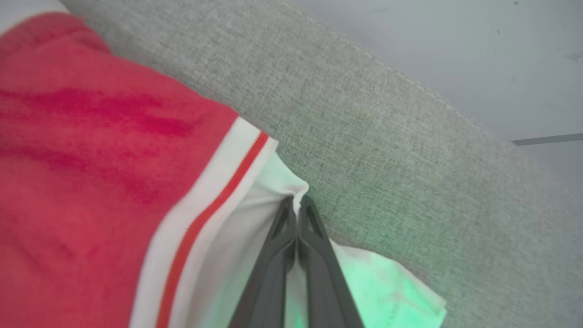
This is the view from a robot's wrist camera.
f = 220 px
The camera sees pixel (248,86) at a depth of 108 mm.
Along the camera's viewing axis, pixel (313,178) is 108 mm out.
From the viewpoint of this photo, pixel (272,53) is 111 mm away.
The scene depth at pixel (455,245) is 111 mm.
Relative to the camera, pixel (224,94) sits at a depth of 106 mm.
